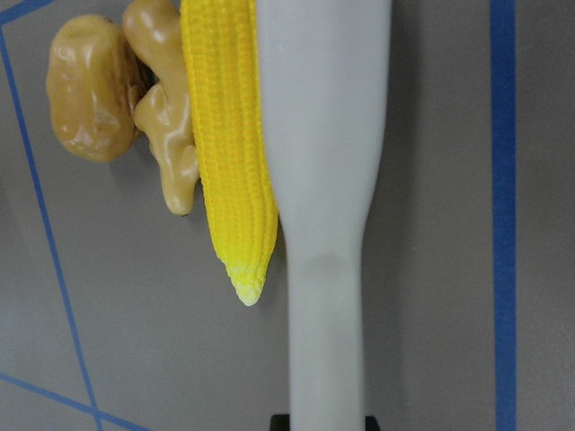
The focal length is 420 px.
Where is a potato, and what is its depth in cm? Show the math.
Location: (96, 80)
Opposite edges: (79, 155), (110, 20)
Apparent size = √((110 − 79)² + (155 − 20)²) = 139 px
Actual size ≈ 9.0 cm
Distance = focal length × actual size ÷ apparent size = 420 × 9.0 ÷ 139 = 27.2 cm
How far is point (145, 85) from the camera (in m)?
0.28
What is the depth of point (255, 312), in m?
0.30
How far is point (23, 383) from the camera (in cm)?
52.2
